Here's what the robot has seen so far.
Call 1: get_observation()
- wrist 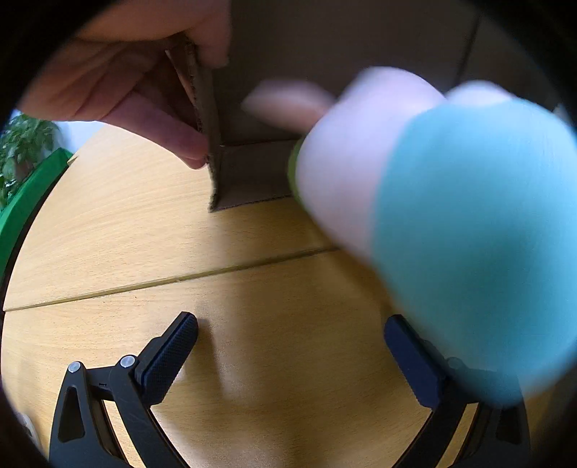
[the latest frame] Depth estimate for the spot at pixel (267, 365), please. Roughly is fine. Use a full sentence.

The spot at pixel (267, 365) lies at roughly 10cm from the camera.

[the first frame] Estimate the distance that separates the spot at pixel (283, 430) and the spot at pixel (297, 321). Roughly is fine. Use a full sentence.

The estimated distance from the spot at pixel (297, 321) to the spot at pixel (283, 430) is 6cm.

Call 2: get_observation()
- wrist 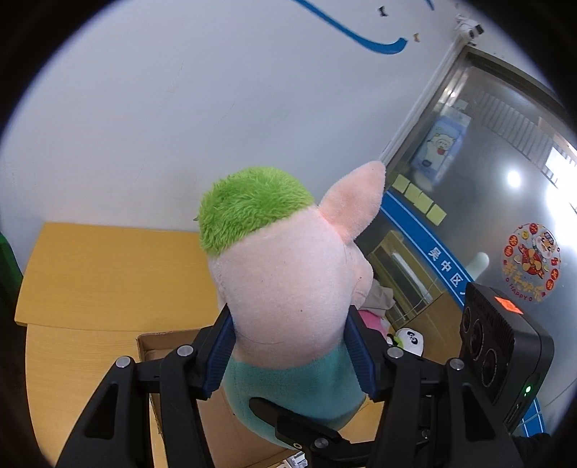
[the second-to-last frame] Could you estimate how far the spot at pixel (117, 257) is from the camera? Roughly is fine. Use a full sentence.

Measured from the camera, the spot at pixel (117, 257) is 13cm away.

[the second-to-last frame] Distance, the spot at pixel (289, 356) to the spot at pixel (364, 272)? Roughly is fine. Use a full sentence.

The actual distance between the spot at pixel (289, 356) and the spot at pixel (364, 272) is close to 7cm.

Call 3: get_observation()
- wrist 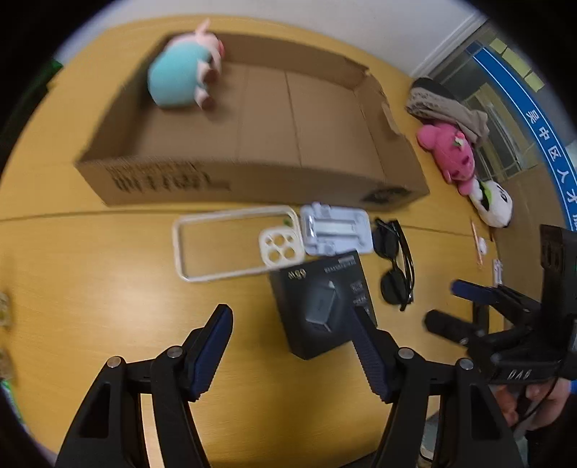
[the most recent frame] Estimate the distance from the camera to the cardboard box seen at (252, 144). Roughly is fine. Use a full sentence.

Looking through the camera, the cardboard box seen at (252, 144) is about 29cm away.

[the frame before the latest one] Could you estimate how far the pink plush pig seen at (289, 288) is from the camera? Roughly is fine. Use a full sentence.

The estimated depth of the pink plush pig seen at (289, 288) from the camera is 9cm.

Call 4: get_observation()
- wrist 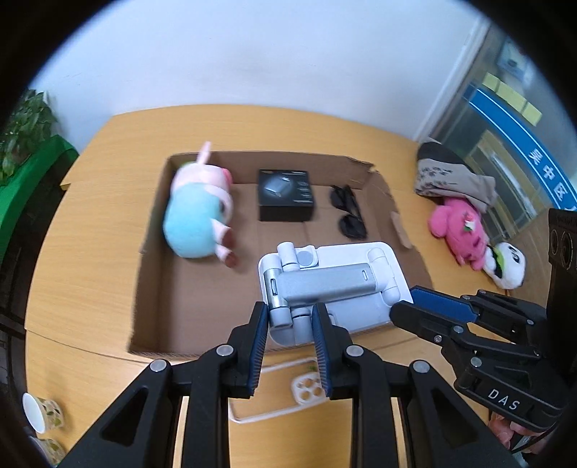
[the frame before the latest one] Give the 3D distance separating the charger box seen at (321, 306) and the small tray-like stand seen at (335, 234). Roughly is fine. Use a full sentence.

The segment joining the charger box seen at (321, 306) and the small tray-like stand seen at (335, 234) has a length of 11cm.

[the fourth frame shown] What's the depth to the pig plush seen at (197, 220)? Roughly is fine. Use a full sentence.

Measured from the camera, the pig plush seen at (197, 220) is 27cm away.

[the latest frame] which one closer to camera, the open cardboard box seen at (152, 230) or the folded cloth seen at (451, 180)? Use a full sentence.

The nearer to the camera, of the open cardboard box seen at (152, 230) and the folded cloth seen at (451, 180), is the open cardboard box.

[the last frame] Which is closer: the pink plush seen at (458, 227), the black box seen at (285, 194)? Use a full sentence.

Measured from the camera, the closer of the pink plush seen at (458, 227) and the black box seen at (285, 194) is the black box.

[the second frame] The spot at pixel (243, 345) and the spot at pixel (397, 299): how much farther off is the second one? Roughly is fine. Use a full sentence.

Along the optical axis, the spot at pixel (397, 299) is offset behind the spot at pixel (243, 345) by 86cm.

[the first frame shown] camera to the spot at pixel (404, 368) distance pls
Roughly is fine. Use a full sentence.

By my estimate, the spot at pixel (404, 368) is 8cm from the camera.

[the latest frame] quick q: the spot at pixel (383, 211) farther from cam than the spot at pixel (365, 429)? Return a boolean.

True

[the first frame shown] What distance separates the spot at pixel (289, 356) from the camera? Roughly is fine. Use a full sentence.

The camera is separated from the spot at pixel (289, 356) by 10cm.

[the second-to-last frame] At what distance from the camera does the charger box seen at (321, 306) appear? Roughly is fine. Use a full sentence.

The distance from the camera to the charger box seen at (321, 306) is 22cm.

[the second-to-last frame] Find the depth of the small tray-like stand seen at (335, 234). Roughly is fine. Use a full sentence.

The distance between the lens and the small tray-like stand seen at (335, 234) is 29cm.

